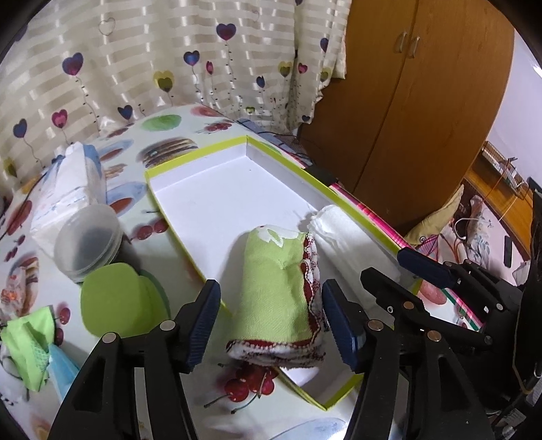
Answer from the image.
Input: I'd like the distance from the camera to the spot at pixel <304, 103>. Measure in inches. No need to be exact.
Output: 32
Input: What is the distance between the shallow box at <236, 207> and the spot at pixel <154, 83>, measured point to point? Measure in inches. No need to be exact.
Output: 20
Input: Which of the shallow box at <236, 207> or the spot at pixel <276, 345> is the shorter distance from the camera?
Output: spot at pixel <276, 345>
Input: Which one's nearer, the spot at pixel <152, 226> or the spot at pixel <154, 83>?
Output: spot at pixel <152, 226>
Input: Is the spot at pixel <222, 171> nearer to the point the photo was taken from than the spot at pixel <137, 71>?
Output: yes
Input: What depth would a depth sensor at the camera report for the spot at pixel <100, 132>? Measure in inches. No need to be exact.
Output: 16
